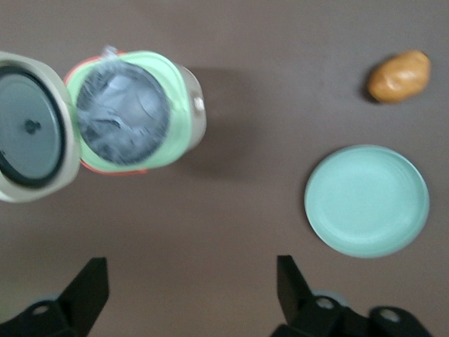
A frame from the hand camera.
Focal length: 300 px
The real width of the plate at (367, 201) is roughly 20.5cm.
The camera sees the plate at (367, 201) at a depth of 52.7cm.
